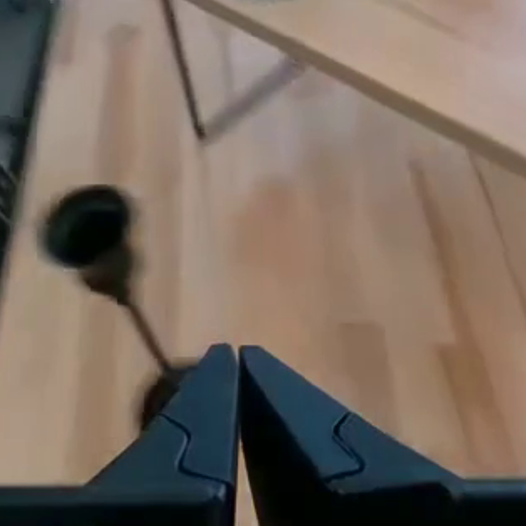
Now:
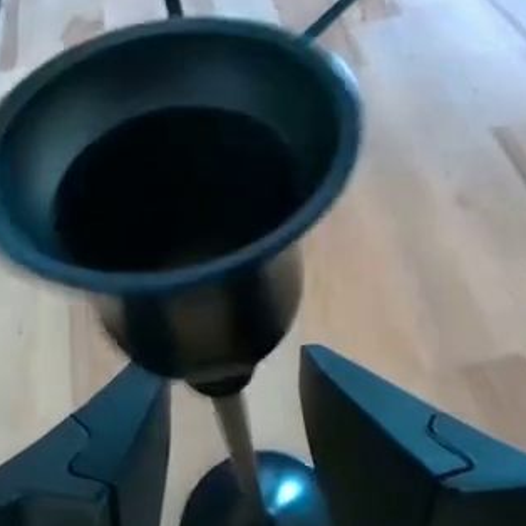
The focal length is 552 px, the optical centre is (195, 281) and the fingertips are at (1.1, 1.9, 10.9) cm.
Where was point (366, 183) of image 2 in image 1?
[310, 187]
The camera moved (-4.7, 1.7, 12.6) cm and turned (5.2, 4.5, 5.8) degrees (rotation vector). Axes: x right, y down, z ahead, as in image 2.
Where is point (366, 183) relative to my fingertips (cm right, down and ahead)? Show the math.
Match in image 1: (310, 187)
Lens distortion: small
Without the rotation = (310, 187) rotated by (-5.2, -4.5, -5.8) degrees = (257, 230)
Parallax in x = 257 - 366 = -109 px
Pixels from centre = 257 - 195 = 62 px
Depth = (focal length * move right - pixels from centre * move ahead) / parallax = (552 * (-4.7) - 62 * 12.6) / (-109) = (-2594.4 - 781.2) / (-109) = -3375.6 / (-109) = 31.0 cm
Right of the camera = (x - centre x) * depth / focal length = (366 - 195) * 31.0 / 552 = 9.6 cm
Down from the camera = (y - centre y) * depth / focal length = (183 - 281) * 31.0 / 552 = -5.5 cm
Offset = (right, down, depth) - fingertips = (9.6, -5.5, 31.0) - (1.1, 1.9, 10.9) = (8.5, -7.4, 20.1) cm
Between the fingers? no
